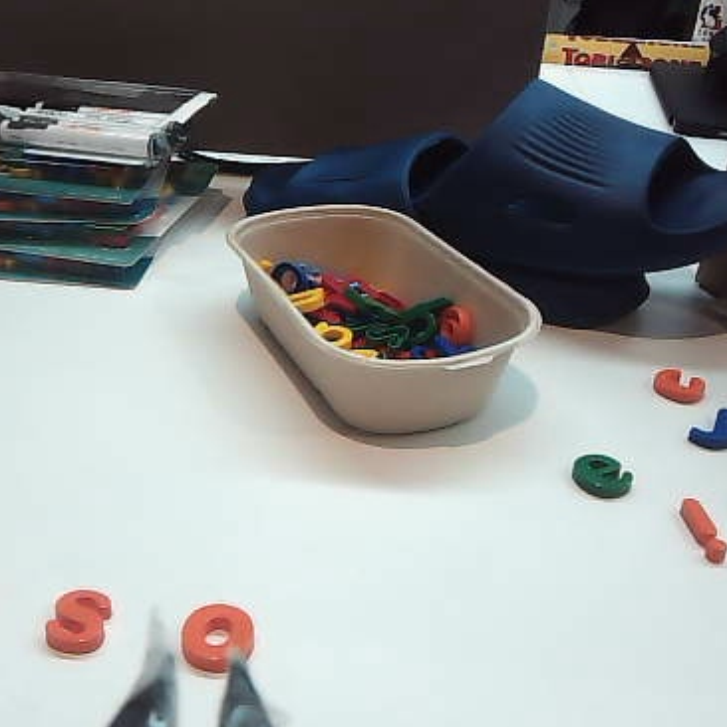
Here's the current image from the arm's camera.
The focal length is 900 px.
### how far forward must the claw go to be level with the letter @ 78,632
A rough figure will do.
6 inches.

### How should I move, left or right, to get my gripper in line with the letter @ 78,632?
Left.

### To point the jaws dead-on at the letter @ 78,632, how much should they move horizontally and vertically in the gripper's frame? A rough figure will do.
Left: 2 inches, then down: 7 inches.

